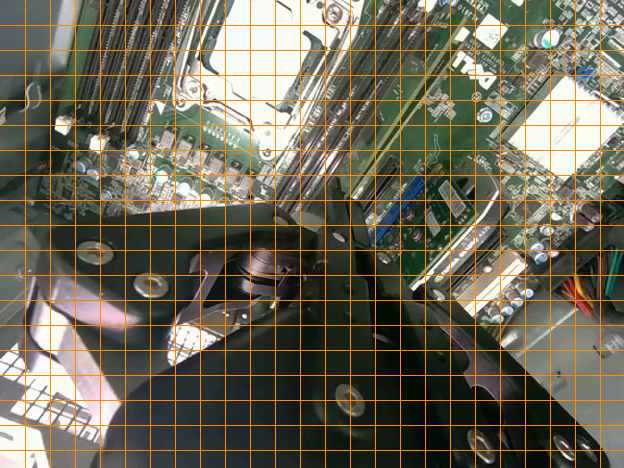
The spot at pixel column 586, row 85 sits 19.9 cm from the camera.
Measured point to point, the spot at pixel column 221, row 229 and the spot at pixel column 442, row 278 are 12.3 cm apart.
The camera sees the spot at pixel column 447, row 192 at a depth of 19.6 cm.
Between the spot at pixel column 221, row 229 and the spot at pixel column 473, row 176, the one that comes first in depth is the spot at pixel column 221, row 229.
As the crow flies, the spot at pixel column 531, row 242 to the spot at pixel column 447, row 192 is 9.0 cm.
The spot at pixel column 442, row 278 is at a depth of 18.4 cm.
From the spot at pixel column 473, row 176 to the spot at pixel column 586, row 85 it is 8.2 cm.
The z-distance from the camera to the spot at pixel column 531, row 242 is 24.4 cm.
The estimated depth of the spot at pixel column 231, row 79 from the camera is 20.5 cm.
